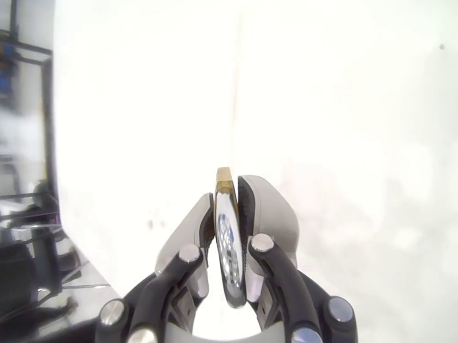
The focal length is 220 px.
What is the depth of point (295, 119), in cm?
13.6
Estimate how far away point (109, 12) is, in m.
0.257
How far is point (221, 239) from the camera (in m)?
0.097
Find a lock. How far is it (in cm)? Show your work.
Pixel: (227, 239)
Endpoints: (215, 239), (240, 236)
Apparent size = sqrt((240 - 215)**2 + (239 - 236)**2) = 25 px
Actual size ~ 1.1 cm
Depth = focal length * actual size / apparent size = 220 * 1.1 / 25 = 9.7 cm
